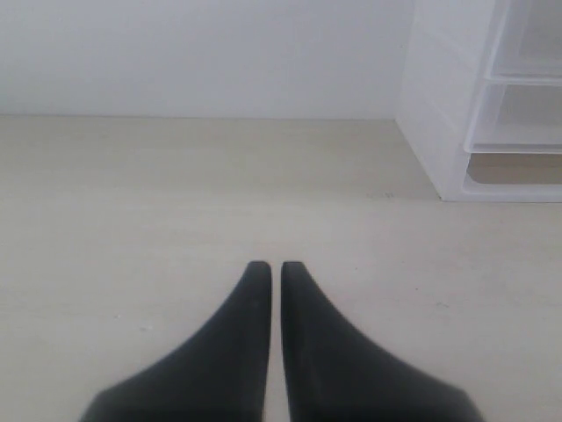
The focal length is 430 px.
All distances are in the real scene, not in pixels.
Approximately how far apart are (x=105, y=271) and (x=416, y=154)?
394 mm

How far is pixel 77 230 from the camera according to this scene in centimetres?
42.7

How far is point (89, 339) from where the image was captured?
0.321 metres

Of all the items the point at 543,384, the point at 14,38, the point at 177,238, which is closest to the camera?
the point at 543,384

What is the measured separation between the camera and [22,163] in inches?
21.24

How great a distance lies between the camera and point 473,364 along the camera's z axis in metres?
0.307

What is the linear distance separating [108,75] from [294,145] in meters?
0.279

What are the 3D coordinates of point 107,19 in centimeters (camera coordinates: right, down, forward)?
(-22.3, -22.2, 56.6)

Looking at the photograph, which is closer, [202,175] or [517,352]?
[517,352]

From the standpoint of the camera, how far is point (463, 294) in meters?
0.363

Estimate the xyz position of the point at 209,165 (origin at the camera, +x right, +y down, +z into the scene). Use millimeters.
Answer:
(-87, -32, 538)

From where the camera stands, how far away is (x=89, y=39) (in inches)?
22.84

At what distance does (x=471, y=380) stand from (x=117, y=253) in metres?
0.307

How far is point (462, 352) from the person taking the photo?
1.035ft

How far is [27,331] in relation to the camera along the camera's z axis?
32.7 centimetres

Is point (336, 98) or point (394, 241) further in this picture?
point (336, 98)

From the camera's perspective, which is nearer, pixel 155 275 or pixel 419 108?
pixel 155 275

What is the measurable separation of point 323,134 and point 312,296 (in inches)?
20.96

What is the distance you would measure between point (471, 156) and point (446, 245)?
0.123 metres

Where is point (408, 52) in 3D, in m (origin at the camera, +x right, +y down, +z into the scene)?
(0.175, -0.188, 0.587)

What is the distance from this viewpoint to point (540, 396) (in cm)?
28.7

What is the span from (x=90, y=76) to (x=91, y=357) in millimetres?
430

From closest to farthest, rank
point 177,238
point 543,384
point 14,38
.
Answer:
1. point 543,384
2. point 177,238
3. point 14,38
